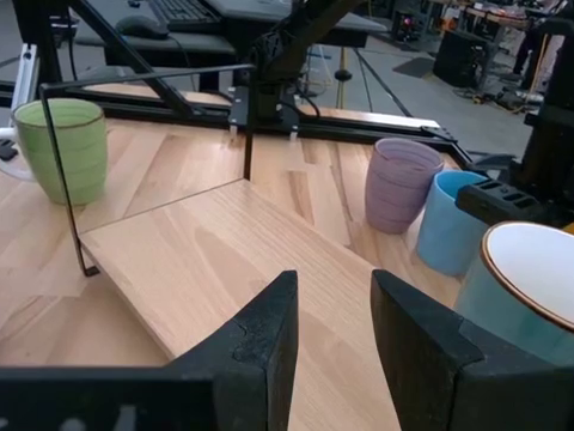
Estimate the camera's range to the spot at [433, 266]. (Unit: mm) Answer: 455 mm
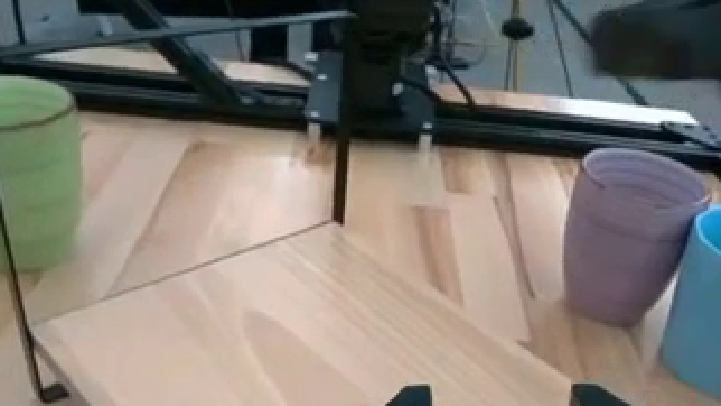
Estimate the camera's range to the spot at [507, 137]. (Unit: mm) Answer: 749 mm
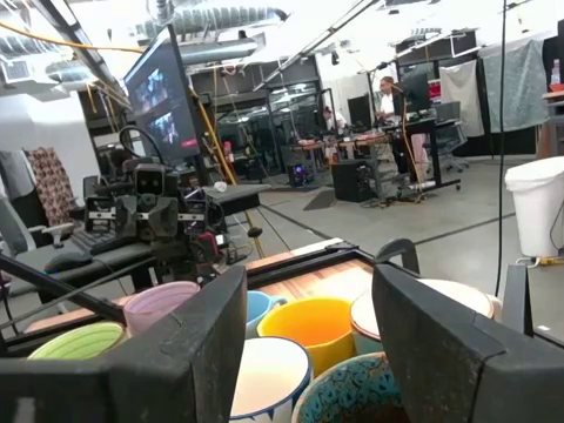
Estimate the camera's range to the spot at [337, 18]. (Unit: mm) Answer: 5243 mm
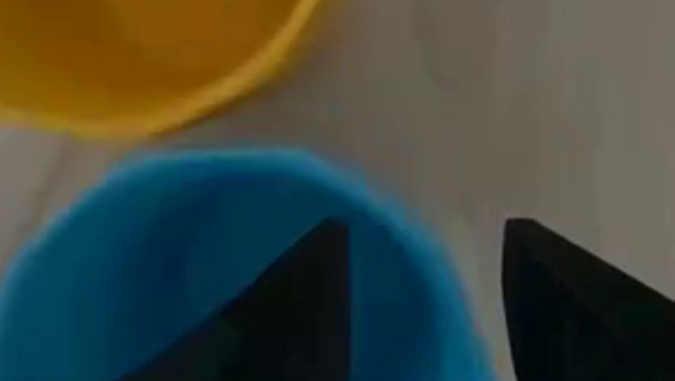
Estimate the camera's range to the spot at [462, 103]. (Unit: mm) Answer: 211 mm
